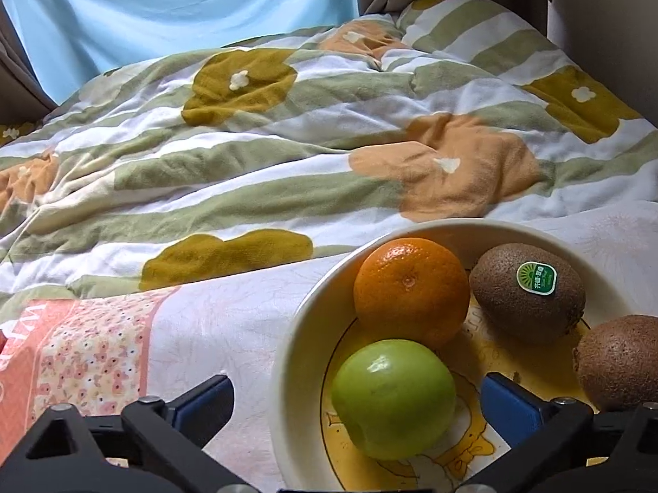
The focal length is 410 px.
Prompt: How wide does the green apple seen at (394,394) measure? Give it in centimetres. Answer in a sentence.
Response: Edge to edge, the green apple seen at (394,394) spans 5.0 cm.

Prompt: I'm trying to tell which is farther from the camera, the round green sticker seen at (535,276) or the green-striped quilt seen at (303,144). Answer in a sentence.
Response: Comparing the round green sticker seen at (535,276) with the green-striped quilt seen at (303,144), the object at greater depth is the green-striped quilt.

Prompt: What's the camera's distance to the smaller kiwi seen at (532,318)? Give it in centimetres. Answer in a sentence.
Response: The camera sees the smaller kiwi seen at (532,318) at a depth of 18.9 cm.

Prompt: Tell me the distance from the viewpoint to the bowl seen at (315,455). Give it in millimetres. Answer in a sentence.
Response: Relative to the camera, the bowl seen at (315,455) sits at a depth of 178 mm.

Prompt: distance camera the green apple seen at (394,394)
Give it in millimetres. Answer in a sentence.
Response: From the viewpoint of this photo, the green apple seen at (394,394) is 157 mm away.

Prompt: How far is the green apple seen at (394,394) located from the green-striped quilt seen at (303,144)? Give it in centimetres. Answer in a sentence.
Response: In the real scene, the green apple seen at (394,394) and the green-striped quilt seen at (303,144) are separated by 56.8 cm, point to point.

